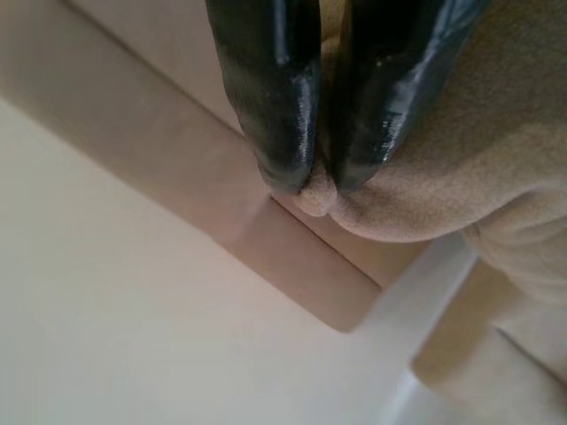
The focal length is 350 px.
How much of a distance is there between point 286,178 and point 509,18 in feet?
0.191

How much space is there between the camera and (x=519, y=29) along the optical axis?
0.075 meters

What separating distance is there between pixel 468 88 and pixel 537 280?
0.097 m

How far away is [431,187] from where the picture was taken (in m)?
0.094

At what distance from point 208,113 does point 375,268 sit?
63.5 centimetres

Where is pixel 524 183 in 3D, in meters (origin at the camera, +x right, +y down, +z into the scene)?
(0.060, -0.008, 0.087)

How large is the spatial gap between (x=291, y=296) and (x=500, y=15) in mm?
966

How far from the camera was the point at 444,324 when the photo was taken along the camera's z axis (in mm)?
870

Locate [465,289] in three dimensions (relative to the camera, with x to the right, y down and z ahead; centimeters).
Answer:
(45.2, 17.8, 87.4)

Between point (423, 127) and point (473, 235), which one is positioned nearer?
point (423, 127)

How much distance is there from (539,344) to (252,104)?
1.034m

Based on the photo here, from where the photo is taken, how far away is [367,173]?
0.077 meters

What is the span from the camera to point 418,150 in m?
0.091

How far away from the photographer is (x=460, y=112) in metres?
0.083

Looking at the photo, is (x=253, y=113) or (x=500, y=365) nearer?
(x=253, y=113)

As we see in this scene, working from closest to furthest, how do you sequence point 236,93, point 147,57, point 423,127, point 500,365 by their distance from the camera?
point 236,93
point 423,127
point 147,57
point 500,365

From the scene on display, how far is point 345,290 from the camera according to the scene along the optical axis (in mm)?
1001

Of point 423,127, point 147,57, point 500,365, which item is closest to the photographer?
point 423,127

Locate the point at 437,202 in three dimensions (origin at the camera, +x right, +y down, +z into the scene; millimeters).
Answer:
(42, -4, 96)

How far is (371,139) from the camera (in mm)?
67

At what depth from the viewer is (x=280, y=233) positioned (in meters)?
0.947

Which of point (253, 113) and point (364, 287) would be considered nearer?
point (253, 113)
